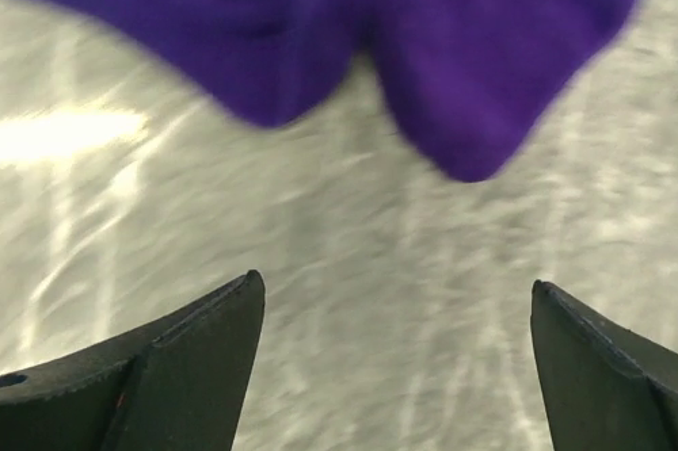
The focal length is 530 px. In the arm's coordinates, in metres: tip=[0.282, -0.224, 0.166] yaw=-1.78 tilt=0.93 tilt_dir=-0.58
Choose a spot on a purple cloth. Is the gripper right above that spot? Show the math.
Purple cloth: pixel (477, 0)
Spot straight below the gripper: (287, 248)
Error right in the image ≈ 0.106 m
Error up in the image ≈ 0.144 m
Image right, in the arm's axes = (cos(yaw), sin(yaw)) = (cos(-1.78), sin(-1.78)) = (-0.208, -0.978)
Image up, in the arm's axes = (-sin(yaw), cos(yaw)) = (0.978, -0.208)
Move = error right × image right + error up × image up = 0.106 × (-0.208, -0.978) + 0.144 × (0.978, -0.208) = (0.119, -0.134) m
Target = tip + move = (0.282, -0.224) + (0.119, -0.134) = (0.401, -0.358) m
Distance to move = √(0.119² + (-0.134)²) = 0.179 m
Lined up (within 0.02 m)? 0.179 ≥ 0.02, so no
